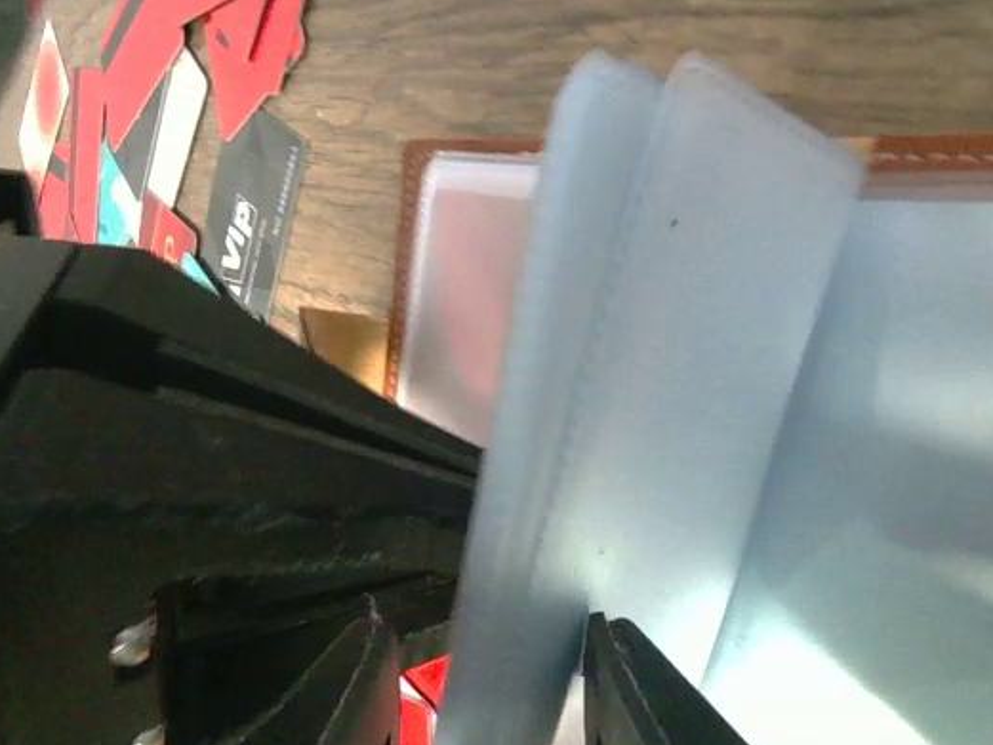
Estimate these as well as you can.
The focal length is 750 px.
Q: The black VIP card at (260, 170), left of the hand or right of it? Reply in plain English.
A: To bring the tool in line with the black VIP card at (260, 170), nudge it left.
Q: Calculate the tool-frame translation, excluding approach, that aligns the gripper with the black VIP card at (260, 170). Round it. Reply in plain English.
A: To line the gripper up with the black VIP card at (260, 170) in its own frame, it should move 7 centimetres left and 4 centimetres up.
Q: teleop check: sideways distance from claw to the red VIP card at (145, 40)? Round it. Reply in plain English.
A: To line the gripper up with the red VIP card at (145, 40), it needs to move 13 centimetres left.
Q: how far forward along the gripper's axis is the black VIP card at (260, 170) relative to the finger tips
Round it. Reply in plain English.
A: Projected onto the approach axis, the distance from the fingertips to the black VIP card at (260, 170) comes to 16 centimetres.
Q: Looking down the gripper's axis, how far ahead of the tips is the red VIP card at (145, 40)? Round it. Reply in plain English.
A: In the pointing direction, the distance still to close between the jaws and the red VIP card at (145, 40) is 25 centimetres.
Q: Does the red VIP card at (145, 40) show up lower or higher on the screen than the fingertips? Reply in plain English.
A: The red VIP card at (145, 40) is higher in the picture.
